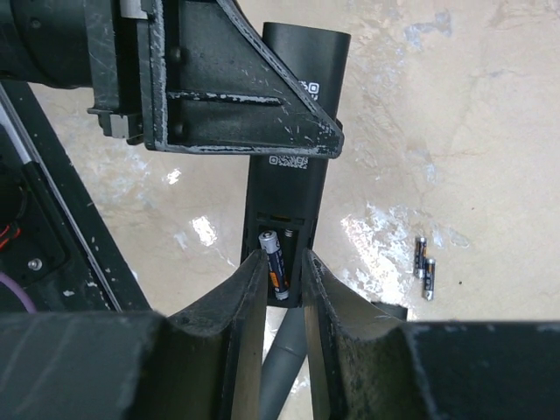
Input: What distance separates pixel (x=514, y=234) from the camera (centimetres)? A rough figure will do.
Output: 36 cm
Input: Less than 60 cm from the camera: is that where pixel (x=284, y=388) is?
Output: yep
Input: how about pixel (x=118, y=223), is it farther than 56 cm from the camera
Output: nope
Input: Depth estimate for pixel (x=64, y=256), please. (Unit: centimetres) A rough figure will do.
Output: 39 cm
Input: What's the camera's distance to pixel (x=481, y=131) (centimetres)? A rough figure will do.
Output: 37 cm
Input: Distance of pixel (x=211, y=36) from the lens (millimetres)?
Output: 140 mm
